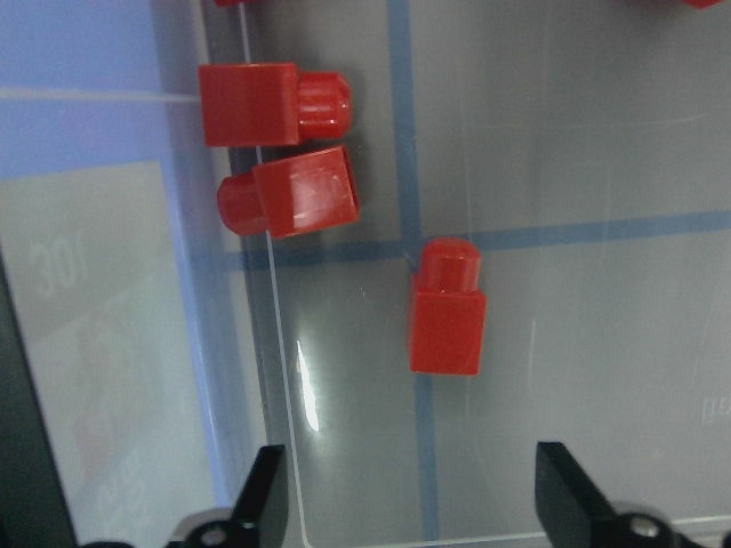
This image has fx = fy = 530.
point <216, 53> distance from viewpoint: 0.23 m.
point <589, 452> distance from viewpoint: 0.29 m.
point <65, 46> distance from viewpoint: 0.14 m.
